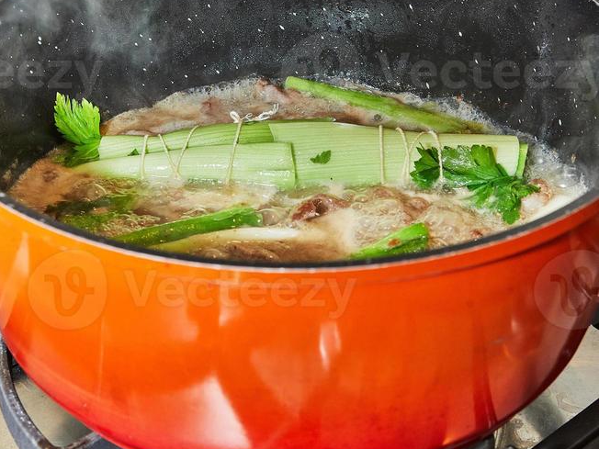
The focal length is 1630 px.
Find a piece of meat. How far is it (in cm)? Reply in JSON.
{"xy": [317, 207], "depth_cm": 77.2}
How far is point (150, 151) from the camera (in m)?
0.812
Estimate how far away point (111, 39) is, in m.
0.831
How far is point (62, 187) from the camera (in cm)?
80.2
